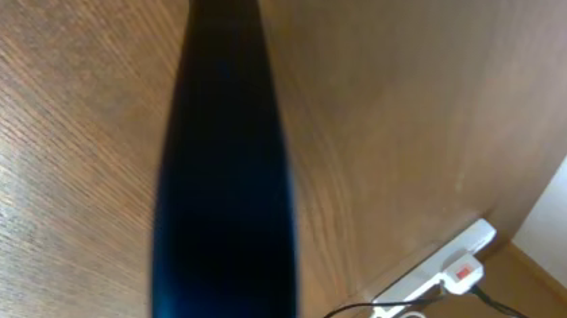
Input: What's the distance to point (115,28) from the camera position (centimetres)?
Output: 13.8
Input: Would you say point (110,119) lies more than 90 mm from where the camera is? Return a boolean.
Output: True
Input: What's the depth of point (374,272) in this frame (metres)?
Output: 0.551
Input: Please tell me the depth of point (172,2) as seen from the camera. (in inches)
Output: 5.7
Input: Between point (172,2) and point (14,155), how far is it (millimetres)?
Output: 78
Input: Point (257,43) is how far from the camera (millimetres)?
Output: 61
